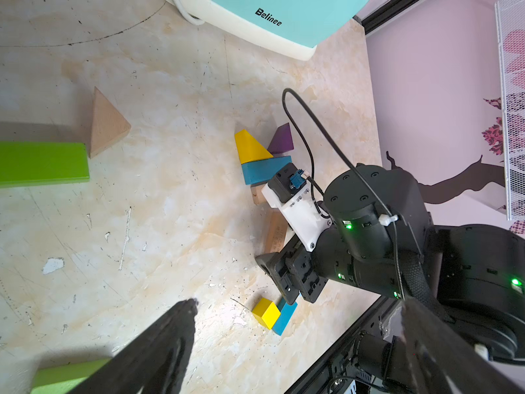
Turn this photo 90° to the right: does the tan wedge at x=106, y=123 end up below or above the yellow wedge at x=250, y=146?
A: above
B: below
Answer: A
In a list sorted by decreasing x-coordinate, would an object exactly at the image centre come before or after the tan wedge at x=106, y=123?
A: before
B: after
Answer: A
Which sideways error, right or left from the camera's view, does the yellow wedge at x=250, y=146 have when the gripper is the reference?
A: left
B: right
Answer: A
